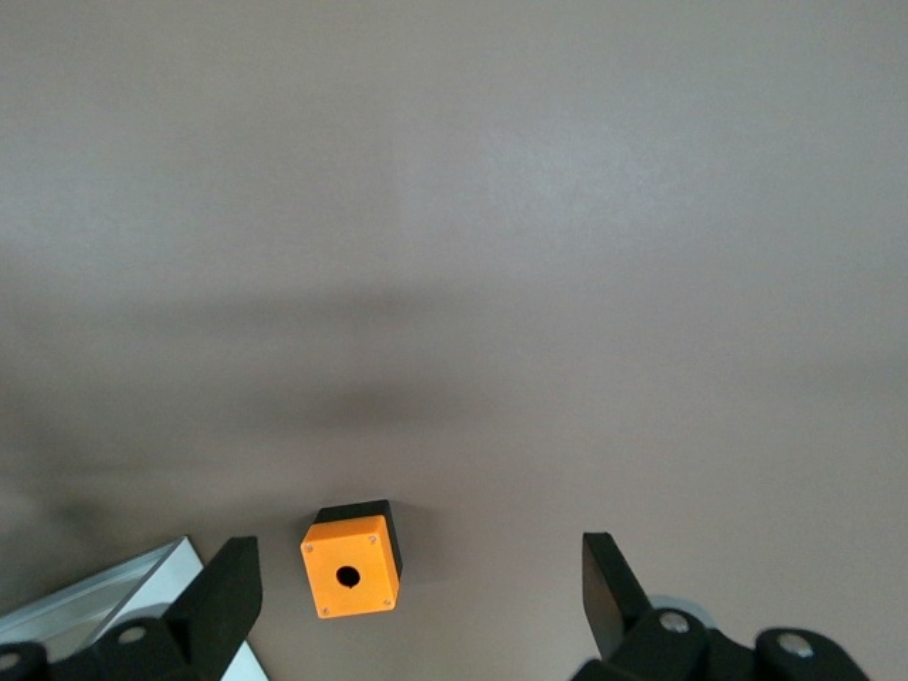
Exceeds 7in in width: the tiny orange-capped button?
No.
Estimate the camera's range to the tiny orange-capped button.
19in.
